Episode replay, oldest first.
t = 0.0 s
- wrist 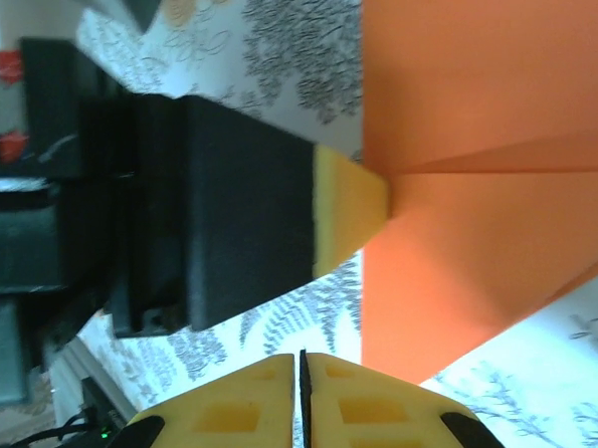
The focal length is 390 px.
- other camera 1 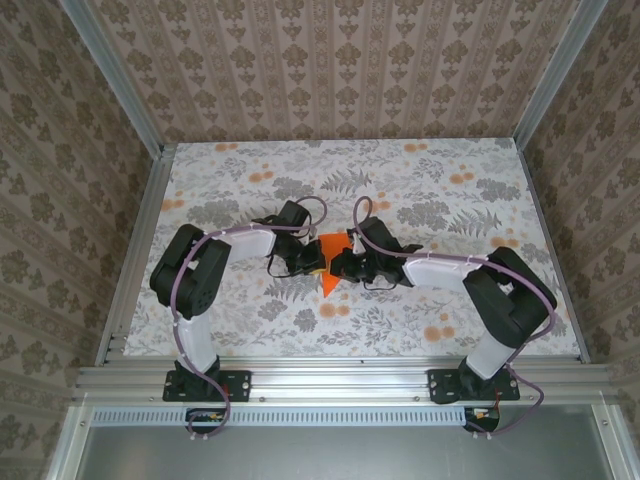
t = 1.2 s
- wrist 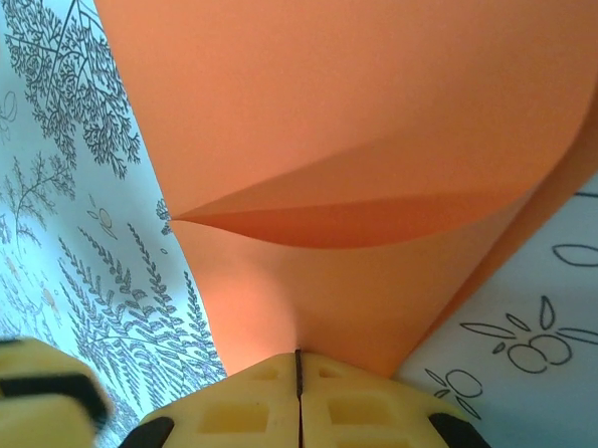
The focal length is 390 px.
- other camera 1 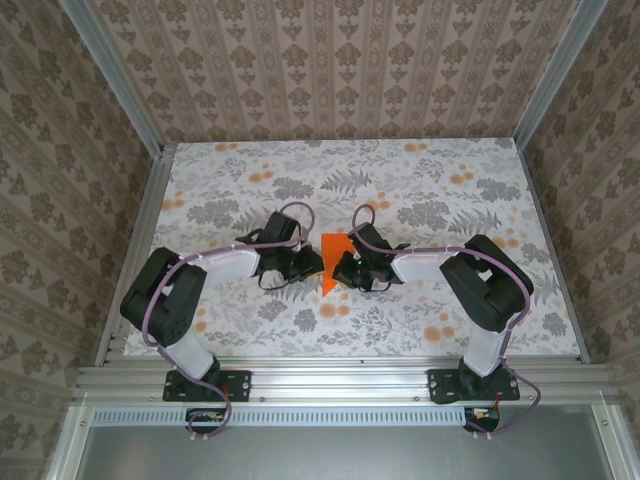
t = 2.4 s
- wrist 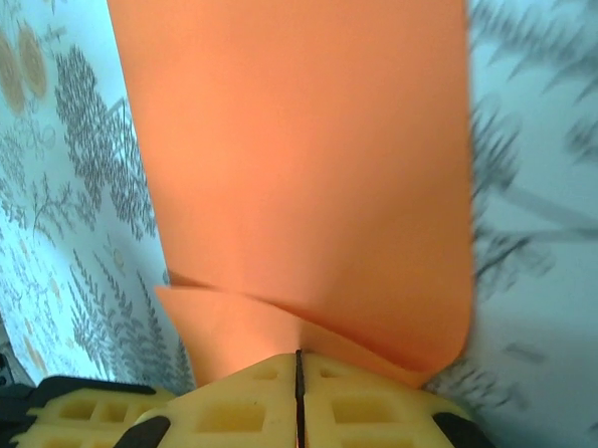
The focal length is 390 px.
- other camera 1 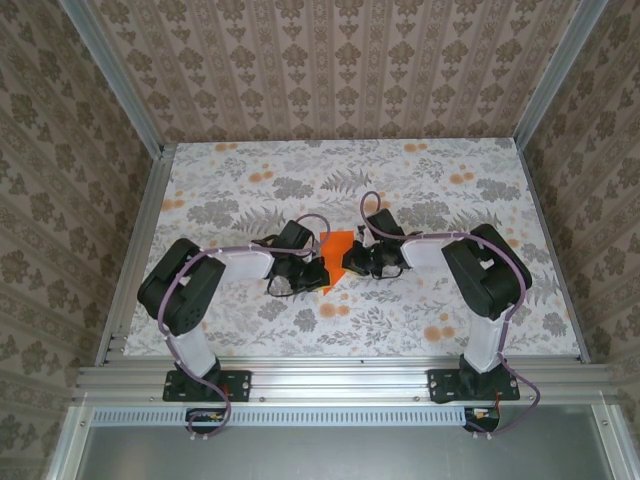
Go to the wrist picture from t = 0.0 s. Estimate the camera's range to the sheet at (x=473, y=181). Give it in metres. Somewhere near 0.111 m.
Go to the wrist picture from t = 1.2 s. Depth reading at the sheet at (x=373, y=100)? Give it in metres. That's 0.060 m.
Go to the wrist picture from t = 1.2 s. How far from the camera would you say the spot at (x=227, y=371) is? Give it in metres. Depth: 0.118 m.
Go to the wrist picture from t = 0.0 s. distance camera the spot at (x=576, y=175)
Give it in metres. Estimated at 0.094 m.
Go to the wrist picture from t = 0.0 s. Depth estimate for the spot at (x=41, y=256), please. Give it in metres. That's 0.068 m.
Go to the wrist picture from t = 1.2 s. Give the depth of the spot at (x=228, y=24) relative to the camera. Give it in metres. Close to 0.071 m.
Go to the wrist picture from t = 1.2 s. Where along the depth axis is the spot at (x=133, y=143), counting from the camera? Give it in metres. About 0.106 m from the camera.
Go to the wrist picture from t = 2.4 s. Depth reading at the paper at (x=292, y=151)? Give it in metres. Roughly 0.077 m.
